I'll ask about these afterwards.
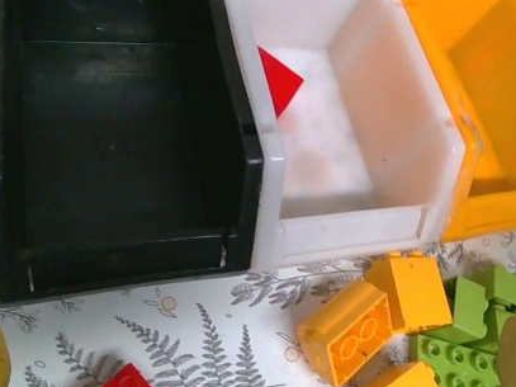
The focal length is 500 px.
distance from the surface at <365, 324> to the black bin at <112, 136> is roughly eighteen centimetres
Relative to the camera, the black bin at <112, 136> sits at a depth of twenty-nine centimetres.
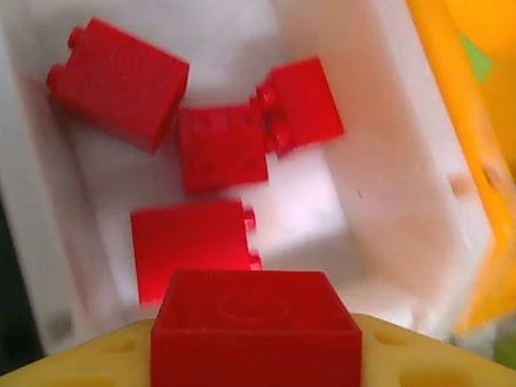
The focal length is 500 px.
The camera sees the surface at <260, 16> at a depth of twenty-one centimetres.
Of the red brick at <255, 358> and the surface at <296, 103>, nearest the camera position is the red brick at <255, 358>.
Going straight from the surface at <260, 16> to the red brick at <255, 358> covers seventeen centimetres.
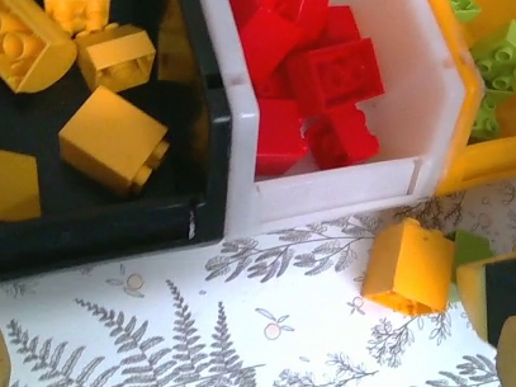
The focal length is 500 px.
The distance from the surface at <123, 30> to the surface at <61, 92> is five centimetres.
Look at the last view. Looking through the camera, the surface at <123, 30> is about twenty-five centimetres away.
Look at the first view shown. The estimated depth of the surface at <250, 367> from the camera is twenty-seven centimetres.
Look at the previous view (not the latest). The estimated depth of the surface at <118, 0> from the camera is twenty centimetres.
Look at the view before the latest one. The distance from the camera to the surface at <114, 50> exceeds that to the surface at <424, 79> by three centimetres.
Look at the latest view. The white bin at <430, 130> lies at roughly twenty-five centimetres from the camera.
